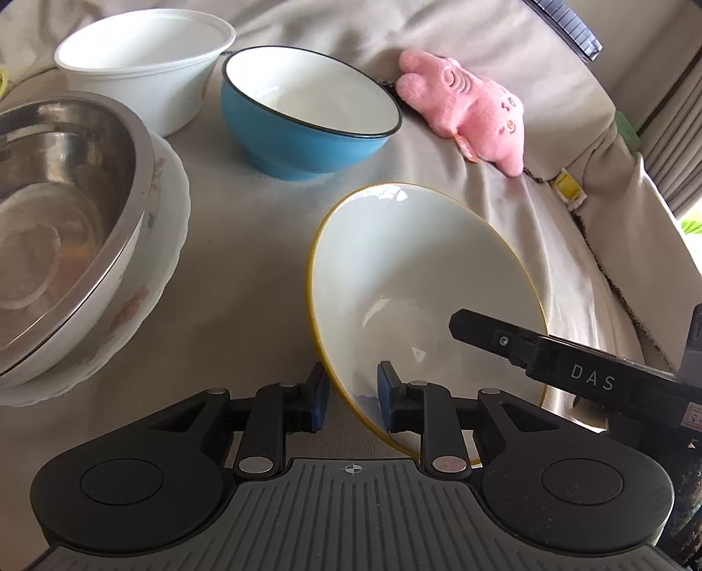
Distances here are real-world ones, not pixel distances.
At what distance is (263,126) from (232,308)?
0.109 m

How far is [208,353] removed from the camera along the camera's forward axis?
15.4 centimetres

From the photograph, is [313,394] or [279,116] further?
[279,116]

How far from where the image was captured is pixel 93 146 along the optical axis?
0.121m

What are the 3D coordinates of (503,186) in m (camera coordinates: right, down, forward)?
(0.217, -0.148, 0.420)

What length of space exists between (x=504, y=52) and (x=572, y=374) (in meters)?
0.533

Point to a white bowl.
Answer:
[145,62]

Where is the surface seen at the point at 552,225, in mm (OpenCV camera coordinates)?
(324, -105, 456)

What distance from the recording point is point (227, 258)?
18.3 centimetres

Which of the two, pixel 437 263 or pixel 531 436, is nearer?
pixel 531 436

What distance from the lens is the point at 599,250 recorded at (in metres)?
0.525

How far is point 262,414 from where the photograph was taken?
0.266 feet

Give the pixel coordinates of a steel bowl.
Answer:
(57,211)

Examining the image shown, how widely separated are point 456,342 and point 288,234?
0.419 feet

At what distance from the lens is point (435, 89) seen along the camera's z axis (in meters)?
0.370

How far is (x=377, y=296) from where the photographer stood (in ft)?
0.621

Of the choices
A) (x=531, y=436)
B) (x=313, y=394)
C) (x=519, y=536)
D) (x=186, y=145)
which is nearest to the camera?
(x=519, y=536)

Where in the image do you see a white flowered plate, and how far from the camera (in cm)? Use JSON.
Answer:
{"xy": [149, 272], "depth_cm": 12.5}

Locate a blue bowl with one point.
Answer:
(307, 114)

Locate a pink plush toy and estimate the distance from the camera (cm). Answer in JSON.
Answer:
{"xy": [465, 106], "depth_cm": 38.2}

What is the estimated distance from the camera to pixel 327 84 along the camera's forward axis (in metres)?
0.248

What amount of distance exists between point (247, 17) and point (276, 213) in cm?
31.0
